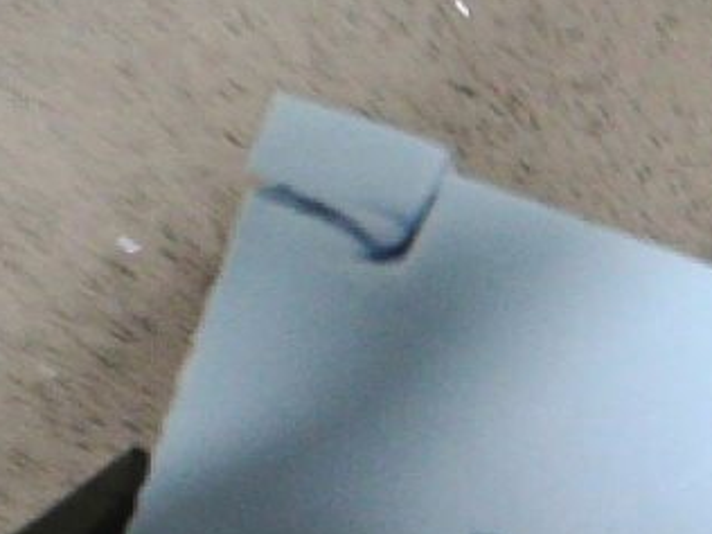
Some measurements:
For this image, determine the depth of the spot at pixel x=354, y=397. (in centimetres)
9 cm.
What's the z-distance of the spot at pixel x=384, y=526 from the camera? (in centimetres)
9 cm.
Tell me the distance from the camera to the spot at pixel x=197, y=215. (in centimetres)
28 cm.
